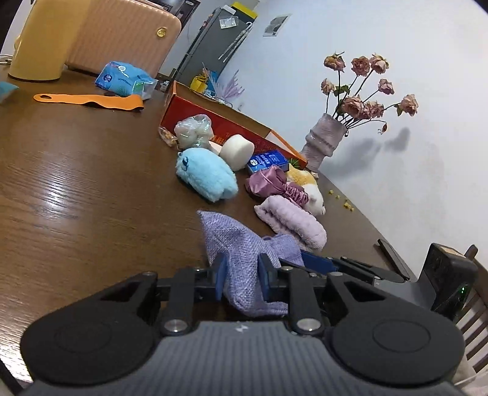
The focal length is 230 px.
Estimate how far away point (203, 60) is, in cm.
263.9
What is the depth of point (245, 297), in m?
0.137
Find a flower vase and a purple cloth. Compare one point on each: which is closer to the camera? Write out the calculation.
Flower vase: at (324, 138), depth ≈ 84.8 cm
Purple cloth: at (268, 182), depth ≈ 33.7 cm
Depths: 33.7 < 84.8
Answer: purple cloth
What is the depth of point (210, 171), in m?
0.270
